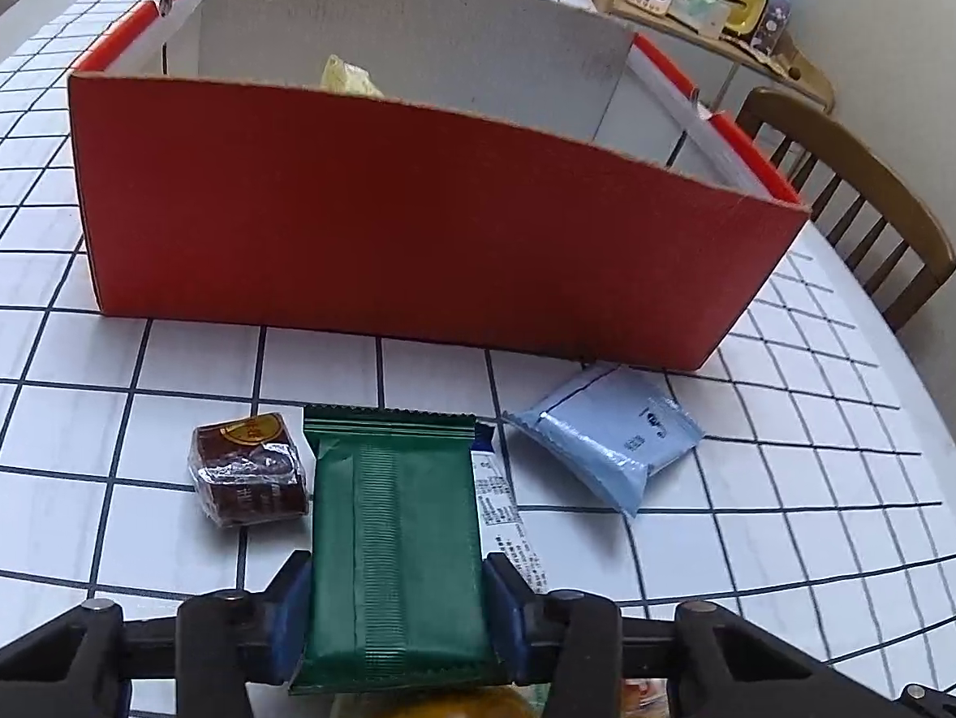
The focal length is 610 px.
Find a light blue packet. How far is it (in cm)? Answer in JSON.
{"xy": [614, 430], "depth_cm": 21.7}
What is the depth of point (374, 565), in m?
0.14
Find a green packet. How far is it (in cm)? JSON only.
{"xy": [398, 617], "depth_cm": 13.3}
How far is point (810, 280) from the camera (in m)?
0.38
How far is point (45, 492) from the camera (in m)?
0.18
